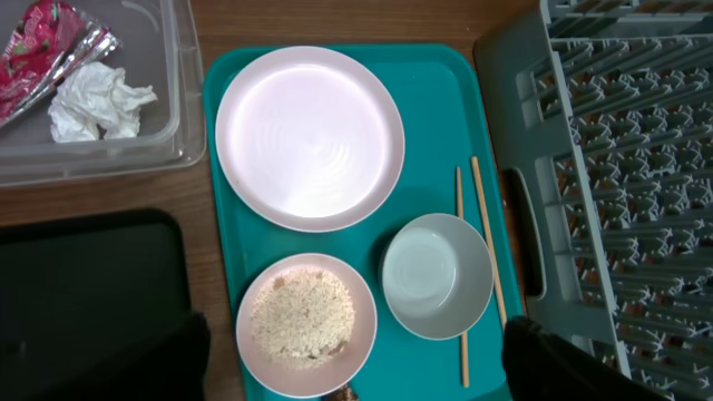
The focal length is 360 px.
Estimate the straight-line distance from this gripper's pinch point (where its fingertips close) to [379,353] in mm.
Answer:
300

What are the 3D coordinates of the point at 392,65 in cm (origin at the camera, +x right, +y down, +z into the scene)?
(4.0, -15.5, 41.1)

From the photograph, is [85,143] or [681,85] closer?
[85,143]

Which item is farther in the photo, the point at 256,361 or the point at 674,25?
the point at 674,25

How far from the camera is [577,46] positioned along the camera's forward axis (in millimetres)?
443

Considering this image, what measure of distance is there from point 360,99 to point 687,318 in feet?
1.512

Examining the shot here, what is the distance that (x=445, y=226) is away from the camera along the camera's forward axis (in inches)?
14.75

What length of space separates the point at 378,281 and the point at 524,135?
0.745 ft

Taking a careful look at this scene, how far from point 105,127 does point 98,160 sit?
0.032 metres

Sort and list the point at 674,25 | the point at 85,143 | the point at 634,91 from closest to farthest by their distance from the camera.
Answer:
1. the point at 85,143
2. the point at 634,91
3. the point at 674,25

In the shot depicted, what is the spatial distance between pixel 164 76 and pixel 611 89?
21.41 inches

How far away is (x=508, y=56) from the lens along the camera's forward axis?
15.80 inches

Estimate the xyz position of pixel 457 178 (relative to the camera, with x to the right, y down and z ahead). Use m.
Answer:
(0.114, -0.026, 0.416)

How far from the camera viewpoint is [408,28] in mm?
426

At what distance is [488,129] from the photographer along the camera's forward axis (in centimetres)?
44.5

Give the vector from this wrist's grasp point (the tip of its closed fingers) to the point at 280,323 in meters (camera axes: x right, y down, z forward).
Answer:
(-0.070, 0.078, 0.236)

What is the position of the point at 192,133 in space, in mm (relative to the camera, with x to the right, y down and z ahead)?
(-156, -64, 340)

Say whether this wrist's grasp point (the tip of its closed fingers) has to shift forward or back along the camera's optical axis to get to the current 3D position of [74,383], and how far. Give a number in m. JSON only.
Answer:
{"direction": "back", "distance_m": 0.038}

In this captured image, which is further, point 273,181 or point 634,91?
point 634,91

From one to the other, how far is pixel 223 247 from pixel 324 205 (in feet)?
0.339

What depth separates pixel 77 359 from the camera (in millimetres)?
295

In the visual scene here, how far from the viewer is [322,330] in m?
0.339

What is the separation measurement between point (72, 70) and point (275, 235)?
220 mm

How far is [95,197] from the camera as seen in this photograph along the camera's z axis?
0.313m

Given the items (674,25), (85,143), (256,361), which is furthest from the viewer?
(674,25)

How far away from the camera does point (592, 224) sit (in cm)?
34.3

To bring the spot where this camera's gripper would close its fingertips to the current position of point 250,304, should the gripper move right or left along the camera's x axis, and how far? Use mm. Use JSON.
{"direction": "left", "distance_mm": 94}
